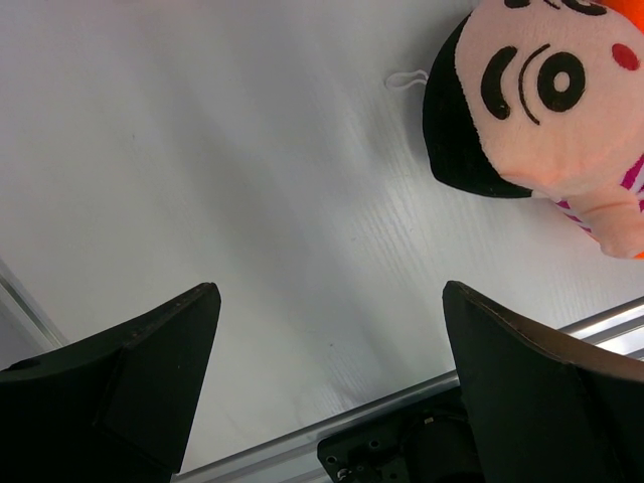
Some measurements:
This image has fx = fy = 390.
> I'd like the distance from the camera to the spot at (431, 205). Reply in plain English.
26.5 cm.
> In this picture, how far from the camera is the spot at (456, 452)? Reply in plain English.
Depth: 27.9 cm.
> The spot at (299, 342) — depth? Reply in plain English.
The spot at (299, 342) sits about 30.0 cm away.
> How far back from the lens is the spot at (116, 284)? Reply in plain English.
Maybe 28.2 cm.
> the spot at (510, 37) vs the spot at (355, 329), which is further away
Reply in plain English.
The spot at (355, 329), it's more distant.
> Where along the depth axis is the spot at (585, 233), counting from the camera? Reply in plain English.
About 27.2 cm.
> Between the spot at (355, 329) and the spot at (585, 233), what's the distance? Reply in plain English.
About 17.6 cm.
